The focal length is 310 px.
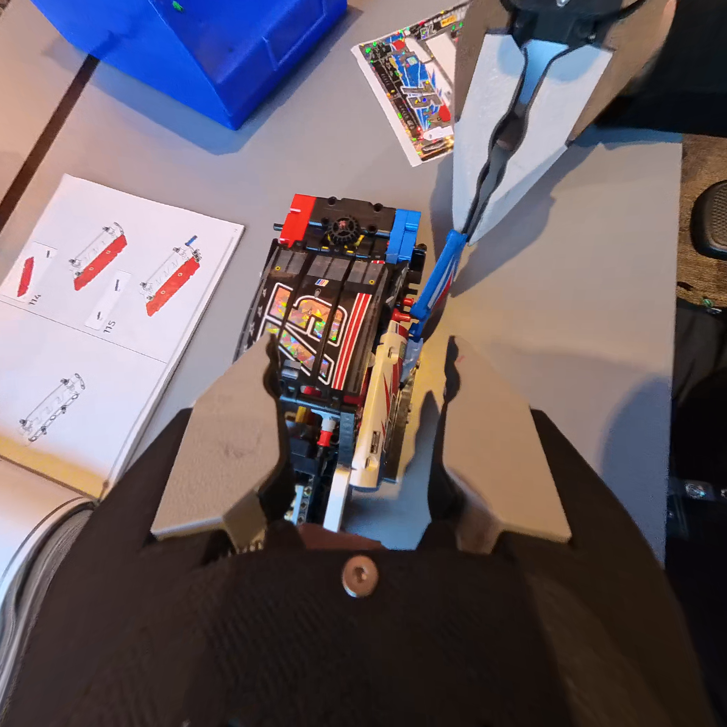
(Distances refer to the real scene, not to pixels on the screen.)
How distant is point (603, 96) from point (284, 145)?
9.69 inches

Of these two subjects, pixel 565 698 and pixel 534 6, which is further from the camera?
pixel 534 6

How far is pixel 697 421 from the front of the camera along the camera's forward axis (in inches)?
9.36

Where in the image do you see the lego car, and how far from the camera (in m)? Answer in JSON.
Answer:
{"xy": [326, 314], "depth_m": 0.166}

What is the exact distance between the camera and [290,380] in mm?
160

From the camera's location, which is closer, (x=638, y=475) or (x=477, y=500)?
(x=477, y=500)

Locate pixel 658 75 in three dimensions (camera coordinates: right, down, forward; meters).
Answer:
(0.205, -0.199, 0.211)

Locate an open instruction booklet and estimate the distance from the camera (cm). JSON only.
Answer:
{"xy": [98, 314], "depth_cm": 25.7}

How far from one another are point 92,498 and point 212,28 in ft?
1.554

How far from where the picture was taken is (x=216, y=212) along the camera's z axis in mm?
275

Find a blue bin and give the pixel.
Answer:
(197, 47)

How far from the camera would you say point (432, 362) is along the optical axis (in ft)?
0.735

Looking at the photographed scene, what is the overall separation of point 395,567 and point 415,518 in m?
0.166

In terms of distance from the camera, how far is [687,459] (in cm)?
22.9

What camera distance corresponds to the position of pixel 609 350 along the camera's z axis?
0.214 metres

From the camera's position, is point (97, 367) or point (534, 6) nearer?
point (534, 6)

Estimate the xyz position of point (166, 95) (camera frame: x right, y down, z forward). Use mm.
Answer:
(-205, -278, 316)

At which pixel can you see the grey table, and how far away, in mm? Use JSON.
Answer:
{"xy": [551, 354], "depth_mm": 217}

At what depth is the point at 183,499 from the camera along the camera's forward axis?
0.065 metres

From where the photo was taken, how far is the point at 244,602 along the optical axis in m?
0.047

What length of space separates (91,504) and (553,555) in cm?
28.0

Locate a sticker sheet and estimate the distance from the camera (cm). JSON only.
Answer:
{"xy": [409, 86], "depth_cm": 28.6}

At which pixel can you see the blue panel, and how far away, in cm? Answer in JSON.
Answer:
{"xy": [436, 283], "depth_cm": 17.9}
